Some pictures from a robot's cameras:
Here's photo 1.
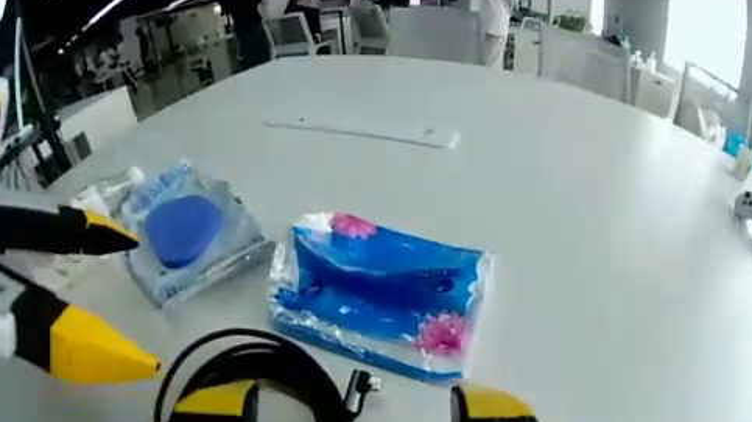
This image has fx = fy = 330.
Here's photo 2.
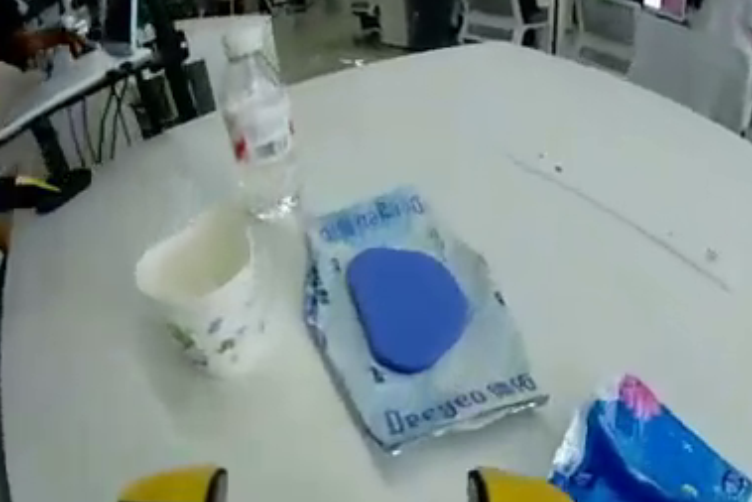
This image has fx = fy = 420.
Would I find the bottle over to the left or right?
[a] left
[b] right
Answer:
[a] left
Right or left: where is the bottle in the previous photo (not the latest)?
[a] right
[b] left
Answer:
[b] left
